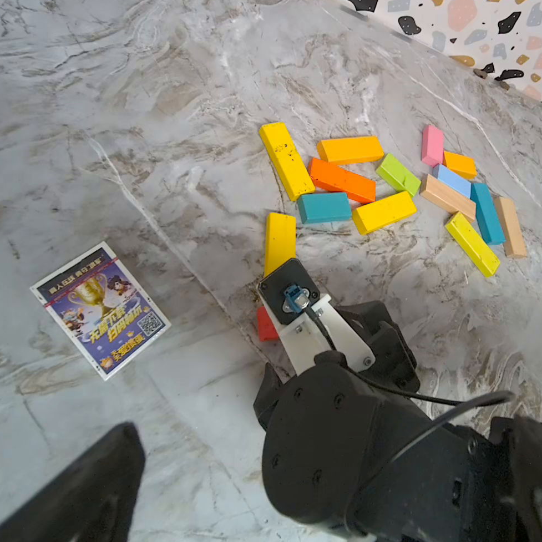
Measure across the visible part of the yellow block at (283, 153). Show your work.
Physical size ≈ 8.9 cm
Edge pixels: (269, 124), (303, 194)
Size in the image = sqrt((303 - 269)^2 + (194 - 124)^2) = 78 px
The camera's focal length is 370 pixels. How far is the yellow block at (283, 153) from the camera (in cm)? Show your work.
Depth = focal length * physical size / size in the image = 370 * 8.9 / 78 = 42.2 cm
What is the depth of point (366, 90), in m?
0.552
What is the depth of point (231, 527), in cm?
29.7
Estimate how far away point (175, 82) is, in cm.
41.9
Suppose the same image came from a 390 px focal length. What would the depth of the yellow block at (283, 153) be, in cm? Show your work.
Depth = focal length * physical size / size in the image = 390 * 8.9 / 78 = 44.5 cm
